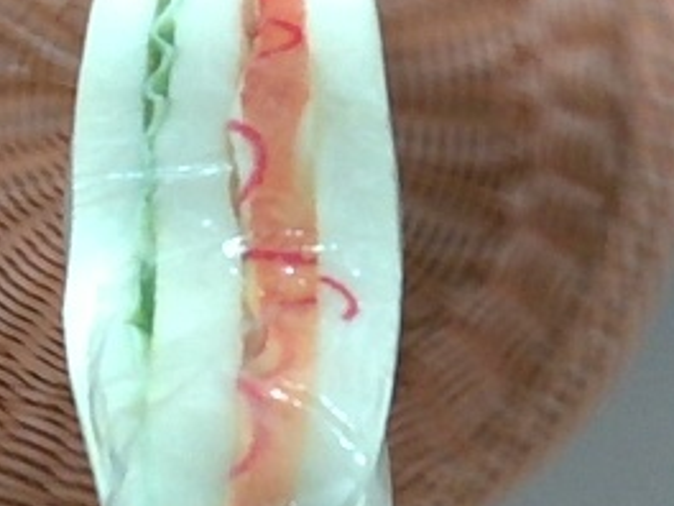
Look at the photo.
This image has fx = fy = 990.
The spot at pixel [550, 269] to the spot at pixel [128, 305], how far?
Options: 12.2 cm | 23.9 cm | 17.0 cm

17.0 cm

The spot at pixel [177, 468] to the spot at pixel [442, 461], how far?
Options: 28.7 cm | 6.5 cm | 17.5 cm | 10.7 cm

17.5 cm

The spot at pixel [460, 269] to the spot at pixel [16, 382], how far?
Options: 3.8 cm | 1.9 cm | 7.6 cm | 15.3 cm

15.3 cm

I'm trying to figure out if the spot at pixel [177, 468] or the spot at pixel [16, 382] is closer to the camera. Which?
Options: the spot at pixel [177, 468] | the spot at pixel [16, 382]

the spot at pixel [177, 468]

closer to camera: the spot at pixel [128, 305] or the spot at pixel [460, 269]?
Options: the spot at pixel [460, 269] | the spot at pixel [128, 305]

the spot at pixel [128, 305]

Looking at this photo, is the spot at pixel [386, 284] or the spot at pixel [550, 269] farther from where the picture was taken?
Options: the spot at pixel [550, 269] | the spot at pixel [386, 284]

the spot at pixel [550, 269]

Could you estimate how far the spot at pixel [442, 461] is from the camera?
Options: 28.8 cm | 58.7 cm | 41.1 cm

28.8 cm

